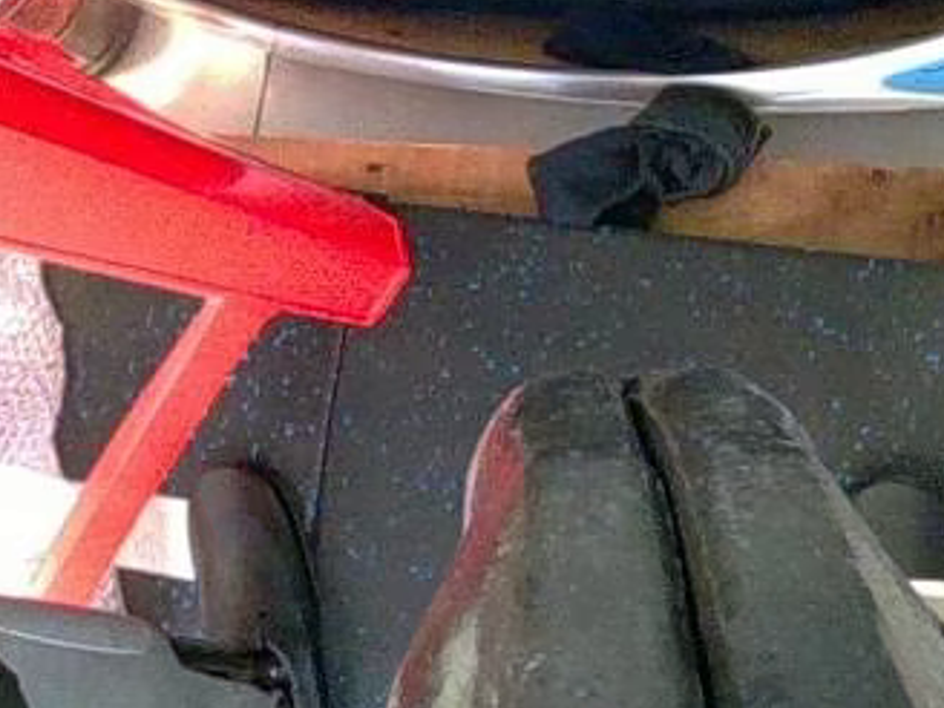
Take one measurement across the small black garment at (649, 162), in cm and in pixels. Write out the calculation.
Real span ≈ 13.5 cm
Endpoints: (542, 216), (750, 112)
Apparent span = √((750 - 542)² + (216 - 112)²) = 233 px
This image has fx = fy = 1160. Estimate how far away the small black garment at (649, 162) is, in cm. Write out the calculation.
Distance from the camera = focal length · real span / apparent span = 1160 · 13.5 / 233 = 67.2 cm
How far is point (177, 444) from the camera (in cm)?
68.5
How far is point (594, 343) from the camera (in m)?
0.640
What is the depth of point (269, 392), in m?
0.703
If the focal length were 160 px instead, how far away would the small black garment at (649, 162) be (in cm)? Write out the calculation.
Distance from the camera = focal length · real span / apparent span = 160 · 13.5 / 233 = 9.3 cm
